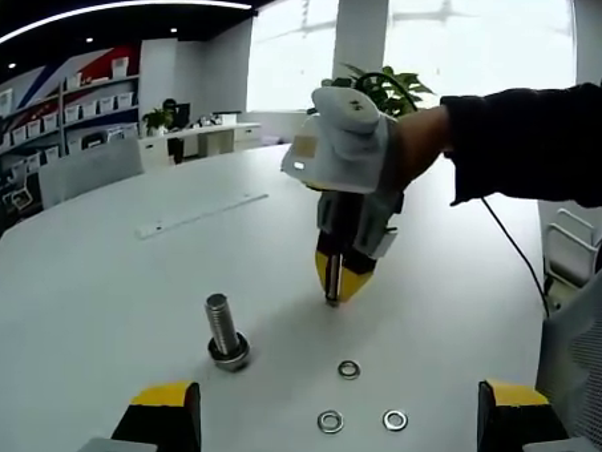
Q: Please report how much more distance separates the camera from the spot at pixel column 133, row 109 than from the spot at pixel column 267, row 206. [inches] Round it. Don't use digits.
A: One hundred forty-seven inches.
Q: Please report how much more distance separates the camera from the spot at pixel column 205, row 267 than from the spot at pixel column 362, row 279. [inches] Round it. Don't use digits.
A: Four inches.
Q: Please report how much more distance separates the camera from the spot at pixel column 266, row 68 than from the spot at pixel column 400, row 331. [inches] Round it. Don't use digits.
A: One hundred thirty-eight inches.
Q: What's the as-the-crow-flies distance from the spot at pixel column 133, row 109 to the spot at pixel column 266, row 68 (inches)? Round it. Don't use digits.
A: One hundred five inches.
Q: What is the distance between the camera and the spot at pixel column 177, row 334 (inches)? Round it. Don't use digits.
A: Ten inches.
